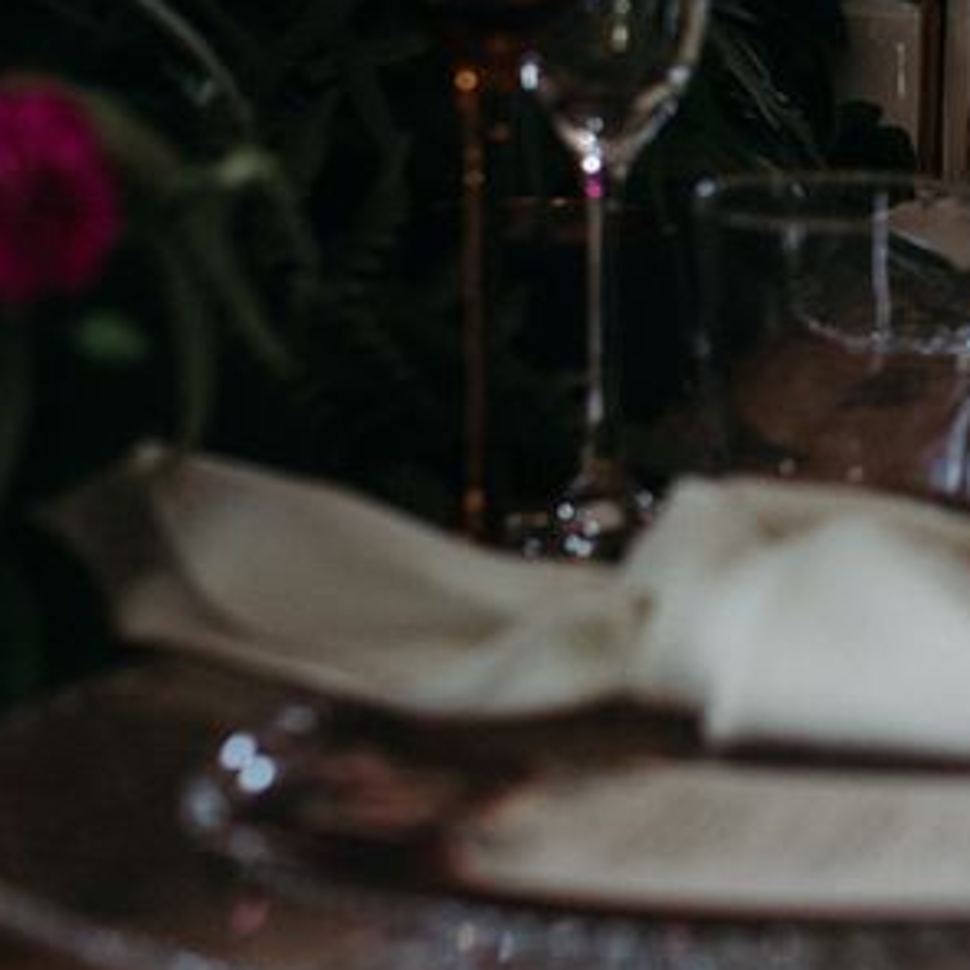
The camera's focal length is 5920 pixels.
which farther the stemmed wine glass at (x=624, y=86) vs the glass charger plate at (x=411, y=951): stemmed wine glass
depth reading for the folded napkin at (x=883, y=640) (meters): 1.25
